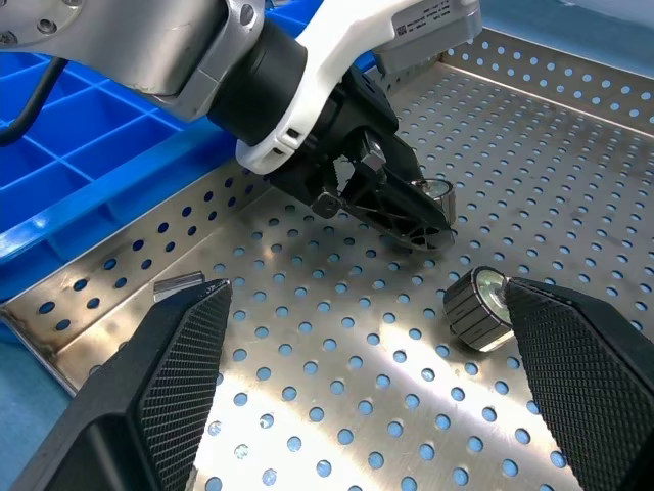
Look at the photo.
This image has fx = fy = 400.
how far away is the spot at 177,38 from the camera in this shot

13.8 cm

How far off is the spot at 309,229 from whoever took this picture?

24.7 cm

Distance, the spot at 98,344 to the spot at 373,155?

15.4 cm

